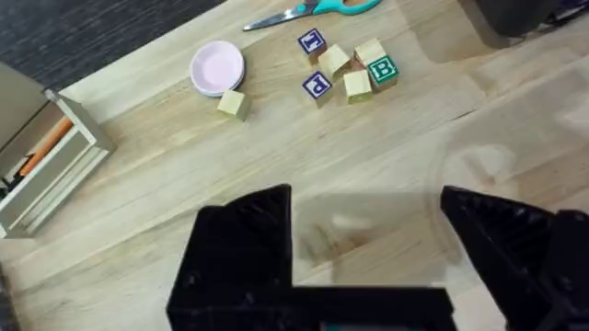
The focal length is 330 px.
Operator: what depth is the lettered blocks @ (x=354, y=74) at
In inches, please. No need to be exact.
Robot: 17 inches
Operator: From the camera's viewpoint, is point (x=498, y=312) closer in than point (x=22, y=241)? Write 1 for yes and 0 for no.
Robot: 1
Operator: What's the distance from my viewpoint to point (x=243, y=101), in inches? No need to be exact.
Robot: 18 inches
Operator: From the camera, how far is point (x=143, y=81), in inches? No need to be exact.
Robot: 20 inches
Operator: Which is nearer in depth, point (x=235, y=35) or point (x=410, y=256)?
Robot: point (x=410, y=256)
